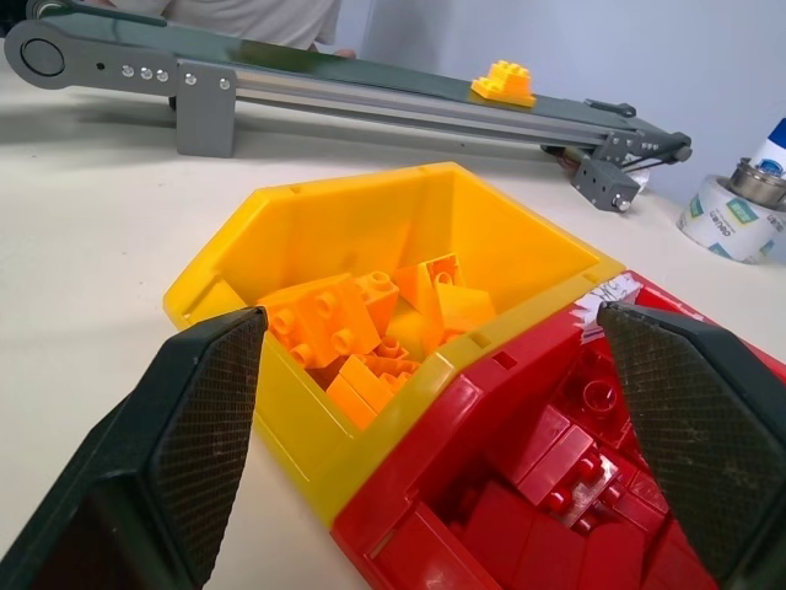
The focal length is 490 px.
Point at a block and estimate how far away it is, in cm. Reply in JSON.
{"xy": [506, 85], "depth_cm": 51.4}
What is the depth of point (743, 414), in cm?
6.3
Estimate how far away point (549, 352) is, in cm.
17.5
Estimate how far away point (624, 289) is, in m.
0.223
